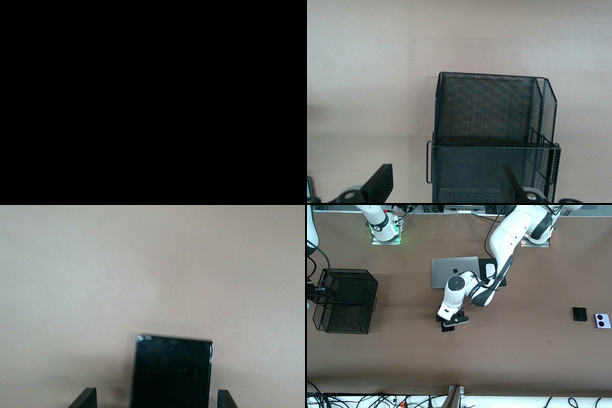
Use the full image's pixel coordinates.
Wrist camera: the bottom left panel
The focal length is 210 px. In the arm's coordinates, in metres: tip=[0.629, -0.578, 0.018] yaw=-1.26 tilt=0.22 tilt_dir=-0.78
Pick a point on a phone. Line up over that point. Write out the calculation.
Phone: pixel (172, 388)
Spot straight below the gripper: (157, 393)
Offset right in the picture ≈ 0.009 m
Offset up in the picture ≈ 0.006 m
Picture right, in the arm's axes = (cos(yaw), sin(yaw)) = (cos(-1.26), sin(-1.26)) = (0.306, -0.952)
Picture up, in the arm's axes = (-sin(yaw), cos(yaw)) = (0.952, 0.306)
Move = offset right · picture right + offset up · picture up = 0.009 · (0.306, -0.952) + 0.006 · (0.952, 0.306) = (0.008, -0.007) m
New position = tip + move = (0.629, -0.578) + (0.008, -0.007) = (0.637, -0.585) m
Distance to move = √(0.008² + (-0.007)²) = 0.011 m
Lined up before the move (within 0.02 m)? 0.011 < 0.02, so yes
